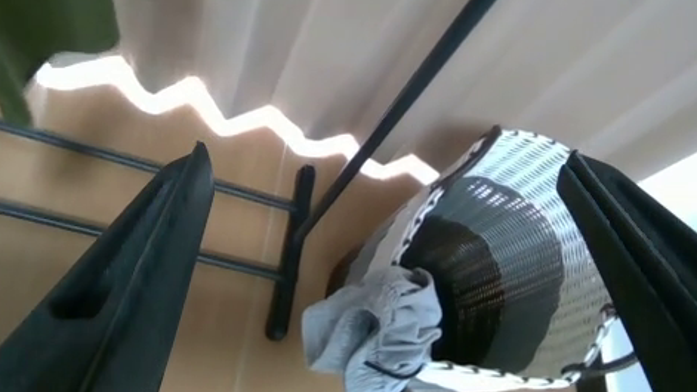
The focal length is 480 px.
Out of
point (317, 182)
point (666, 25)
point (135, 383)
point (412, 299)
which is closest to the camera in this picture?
point (135, 383)

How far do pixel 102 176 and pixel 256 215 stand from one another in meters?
0.29

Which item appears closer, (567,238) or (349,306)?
(349,306)

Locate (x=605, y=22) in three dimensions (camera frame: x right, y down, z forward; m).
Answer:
(0.442, -0.297, 0.810)

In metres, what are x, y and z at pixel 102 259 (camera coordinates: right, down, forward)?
(-0.057, 0.015, 0.113)

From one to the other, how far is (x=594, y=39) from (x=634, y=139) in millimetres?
302

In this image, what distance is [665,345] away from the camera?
107 millimetres

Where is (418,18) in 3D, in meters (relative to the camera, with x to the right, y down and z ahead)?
(0.119, -0.303, 0.812)

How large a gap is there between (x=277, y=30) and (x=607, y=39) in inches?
22.97

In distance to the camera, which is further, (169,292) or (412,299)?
(412,299)

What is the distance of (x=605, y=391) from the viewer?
1.08 meters

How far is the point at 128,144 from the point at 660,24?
96.9 cm

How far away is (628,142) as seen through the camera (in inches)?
40.87

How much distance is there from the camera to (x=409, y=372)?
0.56 meters

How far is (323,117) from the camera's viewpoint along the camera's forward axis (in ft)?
3.56

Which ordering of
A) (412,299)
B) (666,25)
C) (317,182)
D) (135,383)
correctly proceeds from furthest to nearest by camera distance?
(317,182), (666,25), (412,299), (135,383)

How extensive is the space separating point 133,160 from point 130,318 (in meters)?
0.87

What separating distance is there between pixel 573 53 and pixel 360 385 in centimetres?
70.5

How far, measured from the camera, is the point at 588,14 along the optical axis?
0.80m

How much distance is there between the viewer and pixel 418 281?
1.859ft

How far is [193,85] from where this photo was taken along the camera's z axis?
3.265ft

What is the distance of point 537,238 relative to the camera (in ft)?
2.73

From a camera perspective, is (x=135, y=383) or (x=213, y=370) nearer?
(x=135, y=383)
